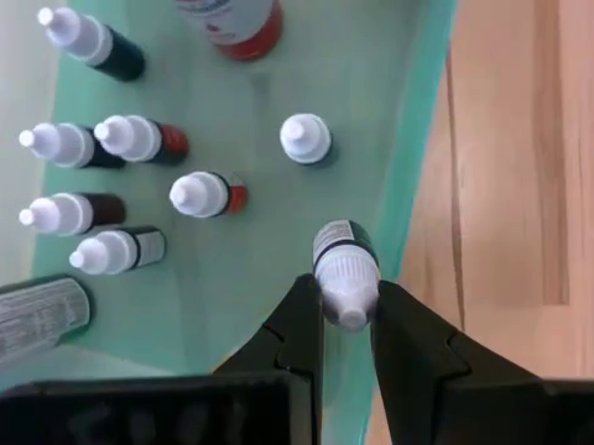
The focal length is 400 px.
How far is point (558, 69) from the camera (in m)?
0.163
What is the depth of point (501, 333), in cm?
17.4
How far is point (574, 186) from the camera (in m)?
0.166
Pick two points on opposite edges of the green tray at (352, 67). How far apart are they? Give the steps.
Physical size ≈ 18.1 cm
Opposite edges: (45, 187), (416, 187)
Apparent size = 416 - 45 = 371 px
